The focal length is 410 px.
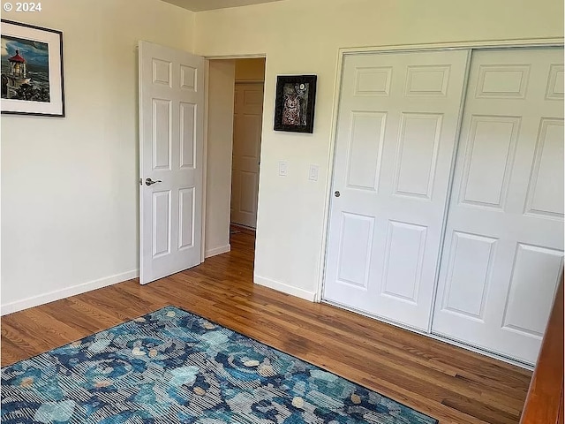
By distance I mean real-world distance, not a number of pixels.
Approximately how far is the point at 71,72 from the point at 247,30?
55.2 inches

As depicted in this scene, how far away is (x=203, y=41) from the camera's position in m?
3.68

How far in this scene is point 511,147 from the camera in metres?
2.47

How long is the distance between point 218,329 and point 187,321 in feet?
0.83

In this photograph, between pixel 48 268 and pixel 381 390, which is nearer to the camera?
pixel 381 390

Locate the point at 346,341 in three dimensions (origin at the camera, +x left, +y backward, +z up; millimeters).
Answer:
(-429, -2736, -867)

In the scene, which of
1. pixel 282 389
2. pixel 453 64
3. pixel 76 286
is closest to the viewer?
pixel 282 389

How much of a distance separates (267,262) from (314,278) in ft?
1.61

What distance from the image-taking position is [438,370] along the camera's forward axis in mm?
2473

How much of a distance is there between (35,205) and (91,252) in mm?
594

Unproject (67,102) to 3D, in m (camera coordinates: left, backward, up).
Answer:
(1.53, -2.91, 0.78)

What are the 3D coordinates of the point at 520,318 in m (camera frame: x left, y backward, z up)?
(-1.49, -2.56, -0.67)

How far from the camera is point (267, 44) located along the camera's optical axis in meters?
3.29

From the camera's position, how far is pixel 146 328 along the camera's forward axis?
107 inches

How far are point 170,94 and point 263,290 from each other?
1.83 m

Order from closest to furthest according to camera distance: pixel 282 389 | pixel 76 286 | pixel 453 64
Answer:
1. pixel 282 389
2. pixel 453 64
3. pixel 76 286

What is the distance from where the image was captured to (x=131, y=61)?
3.29 metres

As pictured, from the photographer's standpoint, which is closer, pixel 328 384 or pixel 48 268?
pixel 328 384

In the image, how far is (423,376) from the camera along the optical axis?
7.86ft

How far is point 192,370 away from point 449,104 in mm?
2244

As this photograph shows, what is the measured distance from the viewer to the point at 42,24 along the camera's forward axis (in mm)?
2684

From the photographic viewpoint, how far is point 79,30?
2.89 m

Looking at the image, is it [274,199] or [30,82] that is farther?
[274,199]
